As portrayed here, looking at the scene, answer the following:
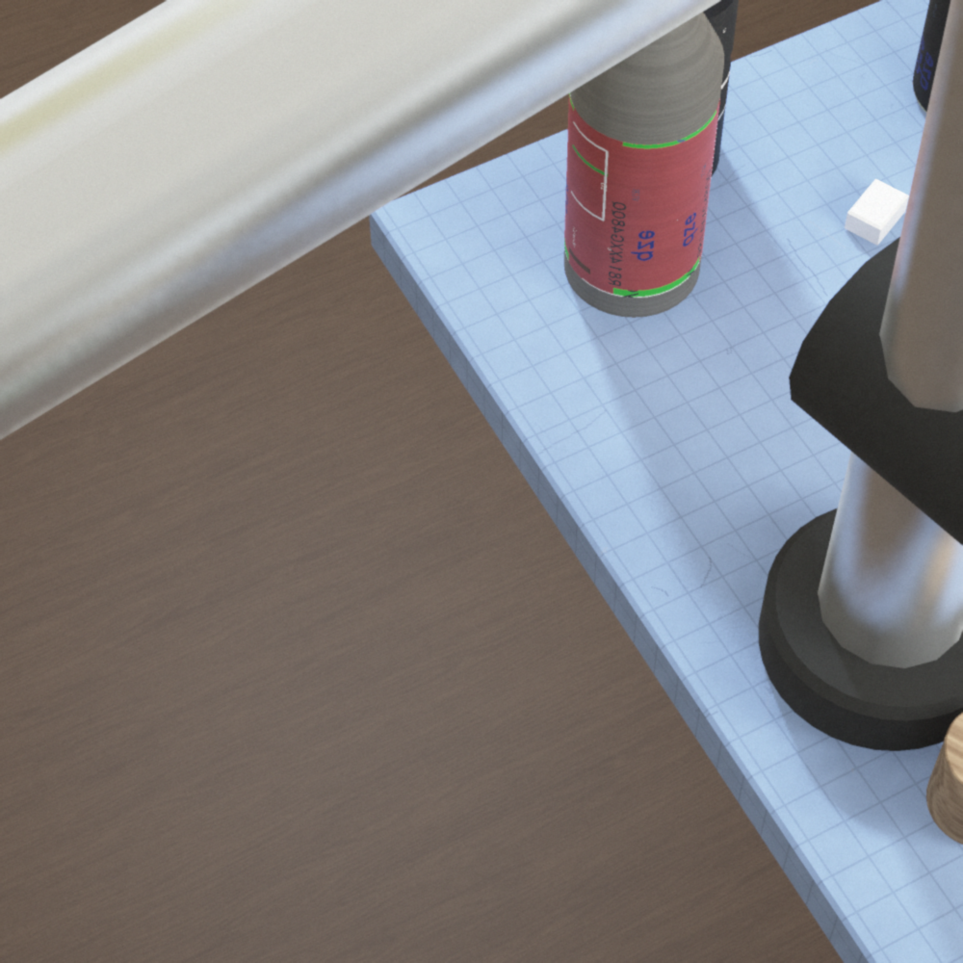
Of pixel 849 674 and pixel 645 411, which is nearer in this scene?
pixel 849 674

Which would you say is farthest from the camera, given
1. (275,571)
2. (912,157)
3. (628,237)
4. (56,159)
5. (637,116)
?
(275,571)

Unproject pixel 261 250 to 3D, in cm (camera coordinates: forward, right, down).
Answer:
(43.9, -4.5, -4.7)

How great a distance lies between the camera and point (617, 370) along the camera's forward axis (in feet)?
3.209

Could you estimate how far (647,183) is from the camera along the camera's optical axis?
0.917 meters

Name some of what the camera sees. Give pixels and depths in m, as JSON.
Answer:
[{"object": "block", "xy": [876, 212], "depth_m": 1.011}]

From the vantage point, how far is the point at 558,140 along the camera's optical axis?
1.057m

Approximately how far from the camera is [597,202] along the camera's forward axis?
937 mm

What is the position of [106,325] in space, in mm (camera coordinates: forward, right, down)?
(432, -76, -32)

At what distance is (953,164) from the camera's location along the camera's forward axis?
620 mm

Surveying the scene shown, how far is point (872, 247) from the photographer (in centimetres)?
101.6

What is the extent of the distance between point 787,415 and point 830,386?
22.8 centimetres

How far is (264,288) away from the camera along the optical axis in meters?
2.175

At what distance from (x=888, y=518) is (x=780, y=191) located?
306mm

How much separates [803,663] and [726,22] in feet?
0.971

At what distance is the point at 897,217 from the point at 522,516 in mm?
1023

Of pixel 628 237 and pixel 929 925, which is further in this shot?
pixel 628 237

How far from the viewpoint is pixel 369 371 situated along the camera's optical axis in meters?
2.115
